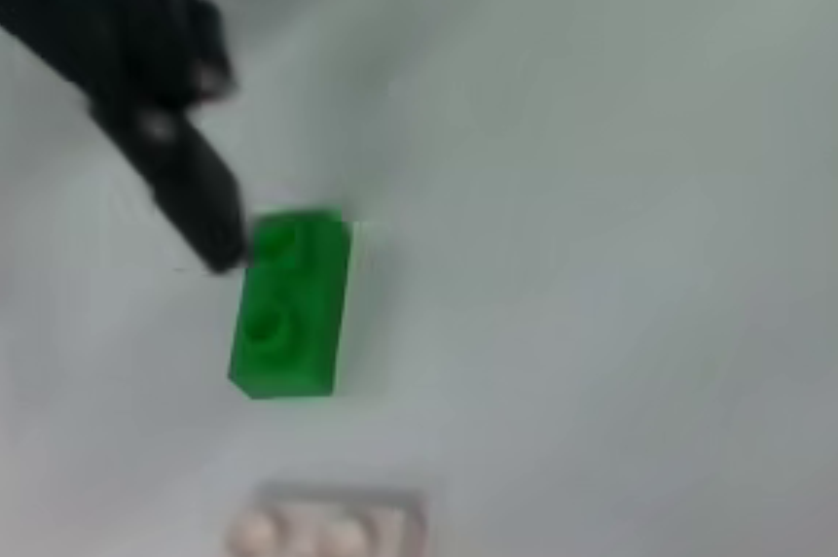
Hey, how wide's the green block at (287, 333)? About 1.7 cm.
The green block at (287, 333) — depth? The depth is 29.5 cm.
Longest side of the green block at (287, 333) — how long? It comes to about 3.2 cm.
